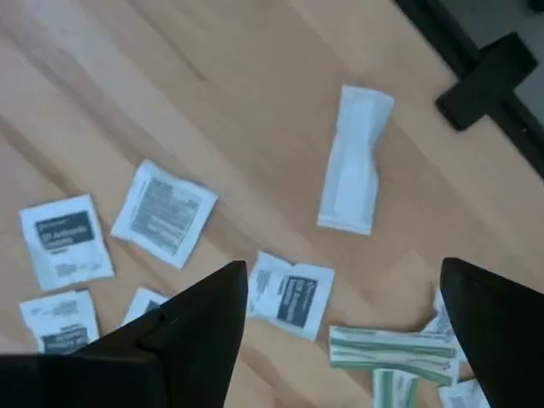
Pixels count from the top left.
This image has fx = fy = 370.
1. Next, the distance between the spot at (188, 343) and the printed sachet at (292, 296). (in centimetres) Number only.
18.0
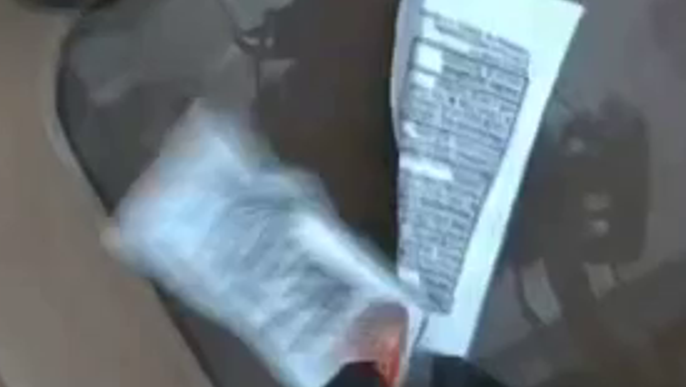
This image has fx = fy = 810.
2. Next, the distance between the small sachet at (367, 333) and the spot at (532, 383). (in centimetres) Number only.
3.8
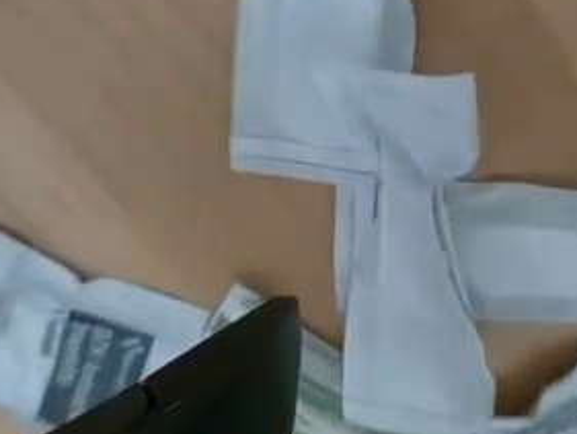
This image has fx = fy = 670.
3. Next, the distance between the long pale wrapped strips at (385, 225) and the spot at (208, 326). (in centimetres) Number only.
4.7
